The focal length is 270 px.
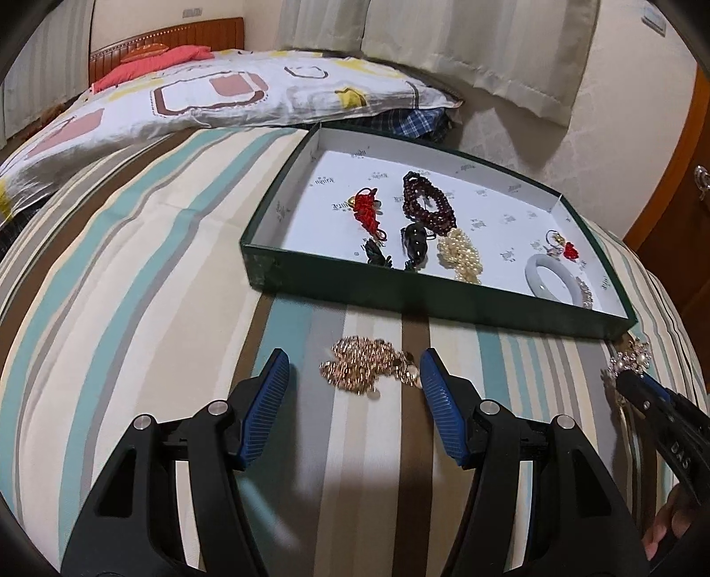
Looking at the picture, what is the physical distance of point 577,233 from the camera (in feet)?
0.816

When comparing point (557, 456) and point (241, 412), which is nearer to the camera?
point (557, 456)

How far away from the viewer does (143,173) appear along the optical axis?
22.1 cm

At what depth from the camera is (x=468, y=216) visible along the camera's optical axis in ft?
0.791

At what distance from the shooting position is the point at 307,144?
0.233 meters

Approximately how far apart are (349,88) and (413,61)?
37.8 cm

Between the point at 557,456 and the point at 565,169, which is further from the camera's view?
the point at 565,169

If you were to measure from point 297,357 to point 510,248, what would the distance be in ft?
0.679

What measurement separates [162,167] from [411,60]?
91.0 centimetres

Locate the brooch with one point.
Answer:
[632,362]

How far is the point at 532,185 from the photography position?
28.0 cm

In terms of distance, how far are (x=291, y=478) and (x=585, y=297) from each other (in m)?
0.272

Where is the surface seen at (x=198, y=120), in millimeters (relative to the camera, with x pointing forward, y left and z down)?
(362, 281, -297)

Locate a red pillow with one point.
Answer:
[150, 66]

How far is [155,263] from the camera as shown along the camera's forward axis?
0.148 metres

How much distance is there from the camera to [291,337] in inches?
5.35

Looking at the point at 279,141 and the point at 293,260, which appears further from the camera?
the point at 279,141

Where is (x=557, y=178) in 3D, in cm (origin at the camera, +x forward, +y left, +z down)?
(63.8, -63.8, -34.1)

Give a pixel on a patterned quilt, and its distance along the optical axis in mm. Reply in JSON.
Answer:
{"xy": [199, 95], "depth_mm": 389}

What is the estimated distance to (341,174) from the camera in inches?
9.82
